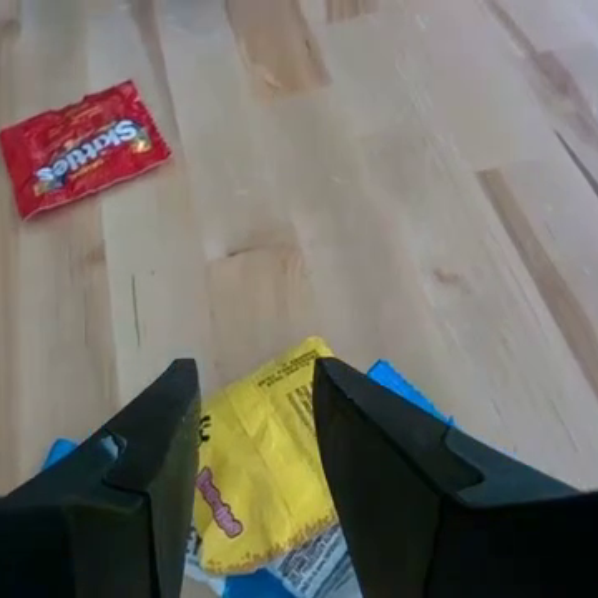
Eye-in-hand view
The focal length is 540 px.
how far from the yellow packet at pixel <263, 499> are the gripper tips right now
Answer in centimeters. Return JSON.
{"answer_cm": 7.5}

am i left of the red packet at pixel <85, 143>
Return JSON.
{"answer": false}

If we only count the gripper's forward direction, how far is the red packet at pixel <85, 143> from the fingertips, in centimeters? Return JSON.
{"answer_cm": 20.2}

